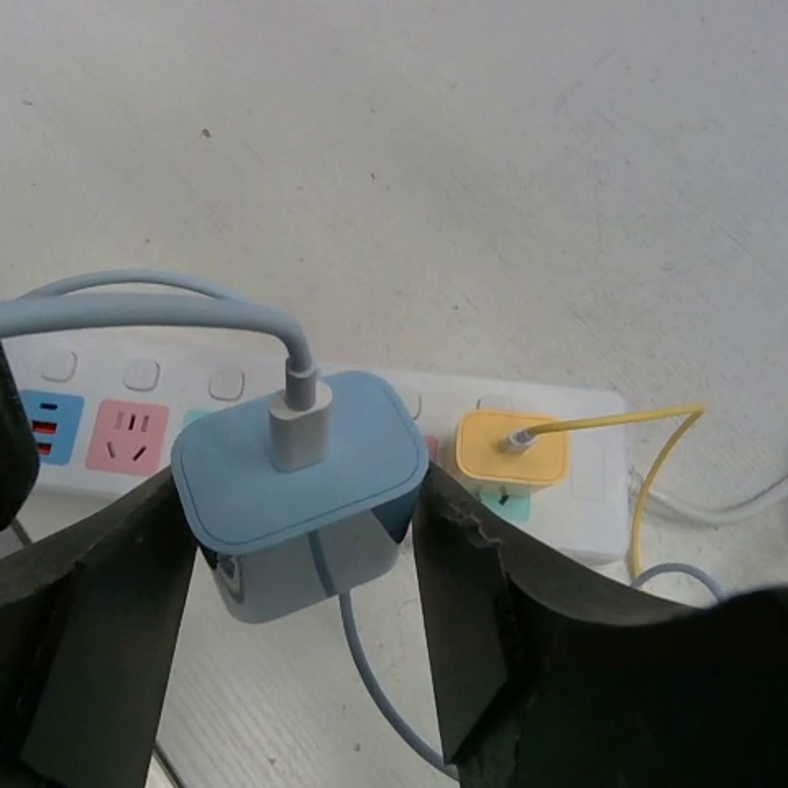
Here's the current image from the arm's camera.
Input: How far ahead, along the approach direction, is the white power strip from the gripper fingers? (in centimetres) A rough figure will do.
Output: 11
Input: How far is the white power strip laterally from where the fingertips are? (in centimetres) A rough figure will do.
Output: 10 to the left
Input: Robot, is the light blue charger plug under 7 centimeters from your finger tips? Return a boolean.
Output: True
